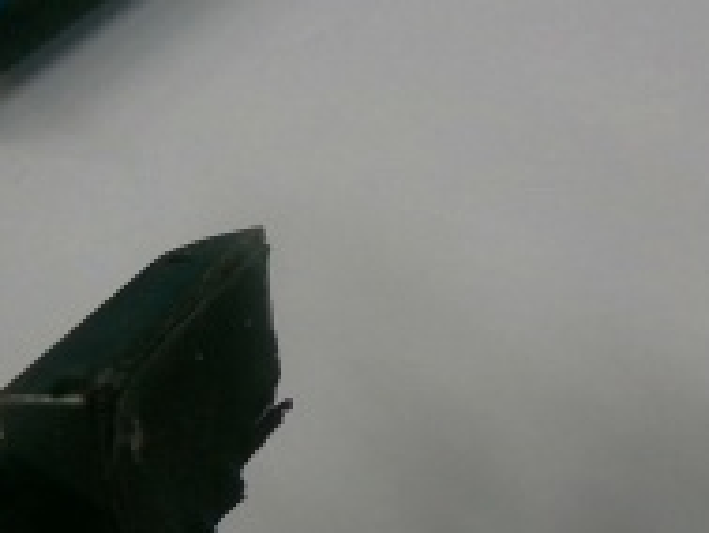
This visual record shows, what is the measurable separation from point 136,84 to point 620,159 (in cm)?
15.9

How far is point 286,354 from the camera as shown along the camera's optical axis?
0.217 meters

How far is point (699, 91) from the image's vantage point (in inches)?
9.79

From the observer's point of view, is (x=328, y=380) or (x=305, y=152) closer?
(x=328, y=380)

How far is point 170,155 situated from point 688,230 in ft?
0.515

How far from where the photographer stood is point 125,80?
28.4 cm

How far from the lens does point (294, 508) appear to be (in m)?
0.195

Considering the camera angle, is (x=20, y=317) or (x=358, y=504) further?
(x=20, y=317)

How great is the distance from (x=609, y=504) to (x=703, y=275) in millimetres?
70

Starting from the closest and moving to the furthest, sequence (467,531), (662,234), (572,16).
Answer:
(467,531) < (662,234) < (572,16)

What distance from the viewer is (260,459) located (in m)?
0.203

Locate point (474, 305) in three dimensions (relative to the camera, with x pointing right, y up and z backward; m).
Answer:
(0.032, -0.011, -0.217)

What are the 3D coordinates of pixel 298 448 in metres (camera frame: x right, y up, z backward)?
(-0.012, -0.043, -0.203)

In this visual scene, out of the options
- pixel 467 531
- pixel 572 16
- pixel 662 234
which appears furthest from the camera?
pixel 572 16

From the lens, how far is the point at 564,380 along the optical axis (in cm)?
20.1

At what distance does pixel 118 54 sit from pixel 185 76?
0.092 feet

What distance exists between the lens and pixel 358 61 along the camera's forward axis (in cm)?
27.6

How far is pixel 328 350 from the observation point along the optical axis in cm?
21.6

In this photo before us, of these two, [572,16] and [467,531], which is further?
[572,16]

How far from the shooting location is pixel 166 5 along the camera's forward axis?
30.4cm

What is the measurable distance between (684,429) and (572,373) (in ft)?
0.101

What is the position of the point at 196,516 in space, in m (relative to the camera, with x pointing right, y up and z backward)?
(-0.014, -0.022, -0.078)
